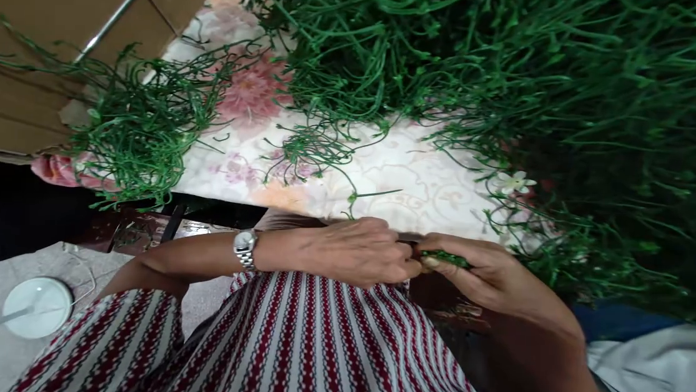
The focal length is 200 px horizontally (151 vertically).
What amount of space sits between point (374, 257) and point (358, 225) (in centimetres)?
3.6

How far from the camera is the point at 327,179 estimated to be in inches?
9.59

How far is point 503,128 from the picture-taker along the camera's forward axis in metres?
0.27

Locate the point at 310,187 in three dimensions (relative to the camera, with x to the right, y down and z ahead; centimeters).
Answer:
(-4.6, -1.5, 24.0)

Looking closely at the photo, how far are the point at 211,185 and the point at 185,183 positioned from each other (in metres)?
0.04

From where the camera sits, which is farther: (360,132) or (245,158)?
(360,132)

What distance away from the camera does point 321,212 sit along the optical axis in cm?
24.1

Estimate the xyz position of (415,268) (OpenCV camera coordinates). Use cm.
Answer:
(5.7, 8.5, 20.2)

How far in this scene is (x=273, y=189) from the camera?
0.764 feet

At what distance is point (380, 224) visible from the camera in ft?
0.66

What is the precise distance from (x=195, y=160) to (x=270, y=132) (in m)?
0.11

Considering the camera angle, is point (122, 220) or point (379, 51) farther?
point (122, 220)

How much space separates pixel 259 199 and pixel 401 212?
172mm

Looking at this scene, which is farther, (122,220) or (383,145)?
(122,220)

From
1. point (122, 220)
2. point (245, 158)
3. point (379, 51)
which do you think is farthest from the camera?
point (122, 220)

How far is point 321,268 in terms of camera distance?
174 mm

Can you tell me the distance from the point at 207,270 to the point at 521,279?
27.3 cm

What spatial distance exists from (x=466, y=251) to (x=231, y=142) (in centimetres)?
29.5

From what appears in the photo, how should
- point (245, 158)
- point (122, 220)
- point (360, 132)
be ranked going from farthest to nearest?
1. point (122, 220)
2. point (360, 132)
3. point (245, 158)

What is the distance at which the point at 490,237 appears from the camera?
0.27 m

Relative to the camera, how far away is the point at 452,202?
0.27 m

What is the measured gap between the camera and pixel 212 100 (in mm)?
205

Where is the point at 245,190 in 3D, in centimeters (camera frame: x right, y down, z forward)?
(-12.9, -0.8, 22.8)
